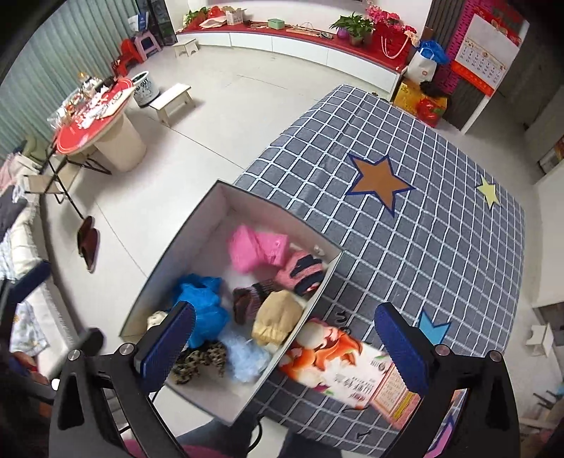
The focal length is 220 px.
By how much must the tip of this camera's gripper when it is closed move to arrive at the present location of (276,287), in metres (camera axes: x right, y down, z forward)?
(-0.012, 0.033, 0.190)

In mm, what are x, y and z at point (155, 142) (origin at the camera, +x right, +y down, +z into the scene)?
(-867, -662, 1170)

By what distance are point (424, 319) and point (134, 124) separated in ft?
6.799

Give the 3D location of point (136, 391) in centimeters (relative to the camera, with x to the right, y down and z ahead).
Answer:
(-4.7, 4.8, 4.5)

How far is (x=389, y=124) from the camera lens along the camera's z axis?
0.458m

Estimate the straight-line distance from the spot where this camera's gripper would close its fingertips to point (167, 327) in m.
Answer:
0.071

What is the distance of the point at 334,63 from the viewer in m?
1.242

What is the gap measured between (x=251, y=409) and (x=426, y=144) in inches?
27.43

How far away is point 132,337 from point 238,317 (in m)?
0.178

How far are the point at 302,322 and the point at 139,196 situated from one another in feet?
4.008

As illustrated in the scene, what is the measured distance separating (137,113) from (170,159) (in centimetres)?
88.8

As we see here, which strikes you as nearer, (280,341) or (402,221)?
(280,341)

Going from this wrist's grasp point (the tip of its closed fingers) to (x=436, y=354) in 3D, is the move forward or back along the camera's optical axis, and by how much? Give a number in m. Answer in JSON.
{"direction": "back", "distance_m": 0.069}

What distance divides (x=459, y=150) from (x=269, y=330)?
0.671 metres

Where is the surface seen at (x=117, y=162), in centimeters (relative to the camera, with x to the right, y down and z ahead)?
(-105.1, -49.3, 100.6)

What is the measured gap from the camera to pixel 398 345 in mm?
79

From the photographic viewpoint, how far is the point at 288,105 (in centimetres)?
121.0

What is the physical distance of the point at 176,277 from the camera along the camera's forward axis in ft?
1.044

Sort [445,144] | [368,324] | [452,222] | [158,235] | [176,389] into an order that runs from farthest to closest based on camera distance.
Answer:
[158,235], [445,144], [452,222], [368,324], [176,389]

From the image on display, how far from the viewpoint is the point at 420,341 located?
2.76 inches

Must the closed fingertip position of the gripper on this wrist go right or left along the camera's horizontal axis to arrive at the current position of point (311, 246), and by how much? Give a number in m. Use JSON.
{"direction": "right", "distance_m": 0.039}

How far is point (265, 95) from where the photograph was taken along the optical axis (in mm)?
1256

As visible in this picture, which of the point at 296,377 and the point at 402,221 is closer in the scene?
the point at 296,377

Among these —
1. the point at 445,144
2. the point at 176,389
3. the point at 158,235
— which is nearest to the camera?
the point at 176,389

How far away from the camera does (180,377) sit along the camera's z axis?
0.231 m

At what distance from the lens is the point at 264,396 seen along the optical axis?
0.286 meters

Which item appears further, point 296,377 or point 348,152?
point 348,152
